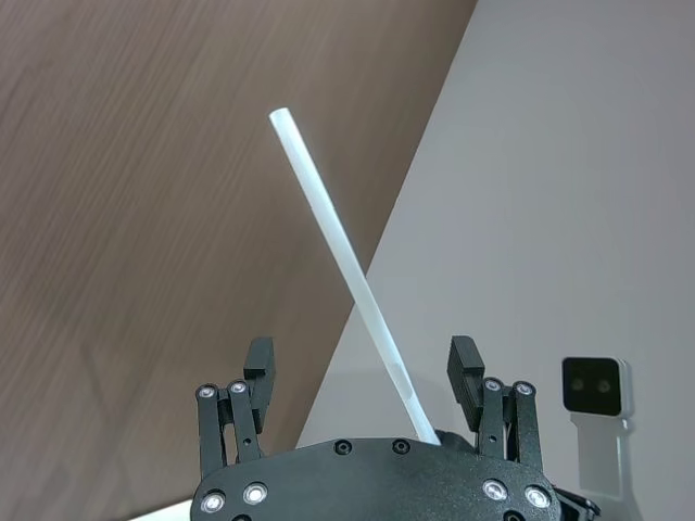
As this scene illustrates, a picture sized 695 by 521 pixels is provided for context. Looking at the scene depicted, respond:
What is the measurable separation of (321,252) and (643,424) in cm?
48.7

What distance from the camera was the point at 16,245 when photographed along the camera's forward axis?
11.25 inches

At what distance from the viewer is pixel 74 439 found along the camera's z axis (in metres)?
0.37

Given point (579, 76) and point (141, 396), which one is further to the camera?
point (579, 76)

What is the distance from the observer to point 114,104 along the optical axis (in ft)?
1.05

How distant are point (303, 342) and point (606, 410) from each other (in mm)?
490

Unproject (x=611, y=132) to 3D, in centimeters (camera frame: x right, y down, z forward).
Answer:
(40.1, -18.5, 64.8)

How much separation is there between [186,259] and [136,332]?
0.08 m

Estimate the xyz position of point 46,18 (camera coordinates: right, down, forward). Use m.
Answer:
(-0.190, -0.148, 0.266)

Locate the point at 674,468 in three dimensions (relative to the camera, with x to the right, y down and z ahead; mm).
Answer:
(389, 257, 508)

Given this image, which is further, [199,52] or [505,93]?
[505,93]

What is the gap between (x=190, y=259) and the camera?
1.419 ft

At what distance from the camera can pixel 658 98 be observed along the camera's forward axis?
0.62 meters

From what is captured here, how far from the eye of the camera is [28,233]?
29.0 centimetres

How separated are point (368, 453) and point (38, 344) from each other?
0.30m

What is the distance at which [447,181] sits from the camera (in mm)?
784

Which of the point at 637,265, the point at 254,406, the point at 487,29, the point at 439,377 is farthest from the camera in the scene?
the point at 487,29

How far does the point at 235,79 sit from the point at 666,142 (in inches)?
23.39

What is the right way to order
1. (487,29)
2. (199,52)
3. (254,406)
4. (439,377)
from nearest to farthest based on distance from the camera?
1. (254,406)
2. (199,52)
3. (439,377)
4. (487,29)

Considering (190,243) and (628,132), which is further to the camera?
(628,132)

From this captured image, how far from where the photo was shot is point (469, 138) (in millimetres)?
785

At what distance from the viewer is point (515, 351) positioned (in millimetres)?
644

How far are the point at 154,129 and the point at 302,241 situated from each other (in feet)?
0.93
